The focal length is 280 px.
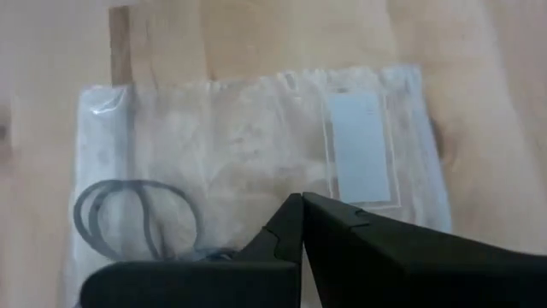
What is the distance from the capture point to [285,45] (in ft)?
0.422

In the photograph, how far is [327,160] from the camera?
0.388 ft

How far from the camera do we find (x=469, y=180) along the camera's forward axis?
11.6cm

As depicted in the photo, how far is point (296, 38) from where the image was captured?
0.424 feet

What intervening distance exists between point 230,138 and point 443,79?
100mm

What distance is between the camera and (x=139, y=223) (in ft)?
0.371

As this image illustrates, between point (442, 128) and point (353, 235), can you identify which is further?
point (442, 128)

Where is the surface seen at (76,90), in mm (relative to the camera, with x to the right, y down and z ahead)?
(-91, -30, 126)

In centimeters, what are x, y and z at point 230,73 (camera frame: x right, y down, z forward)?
(-2.0, -3.8, 12.7)

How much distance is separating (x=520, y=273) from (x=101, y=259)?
5.13 inches

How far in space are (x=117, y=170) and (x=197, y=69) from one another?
5.7 centimetres

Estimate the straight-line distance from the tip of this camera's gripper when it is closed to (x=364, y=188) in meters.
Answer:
0.028

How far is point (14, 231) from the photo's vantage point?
0.115m

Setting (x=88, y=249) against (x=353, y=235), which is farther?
(x=88, y=249)

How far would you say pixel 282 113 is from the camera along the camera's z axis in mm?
123

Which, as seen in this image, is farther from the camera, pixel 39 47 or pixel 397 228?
pixel 39 47

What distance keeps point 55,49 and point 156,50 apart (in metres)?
0.049

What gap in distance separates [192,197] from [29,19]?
120 millimetres

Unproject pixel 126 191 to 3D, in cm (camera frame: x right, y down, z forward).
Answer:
(-6.2, 1.5, 11.6)

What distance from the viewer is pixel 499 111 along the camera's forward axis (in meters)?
0.122

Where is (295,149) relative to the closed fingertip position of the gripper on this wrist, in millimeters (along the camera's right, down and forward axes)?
(-2, -21, 10)

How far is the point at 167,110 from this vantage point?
124 millimetres

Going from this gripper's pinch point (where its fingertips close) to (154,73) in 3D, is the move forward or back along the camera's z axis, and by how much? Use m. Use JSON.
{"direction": "forward", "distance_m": 0.018}

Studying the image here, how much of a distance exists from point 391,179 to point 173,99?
0.333 feet

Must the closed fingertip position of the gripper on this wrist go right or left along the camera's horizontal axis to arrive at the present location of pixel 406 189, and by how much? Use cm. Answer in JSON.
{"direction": "right", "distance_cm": 4.5}
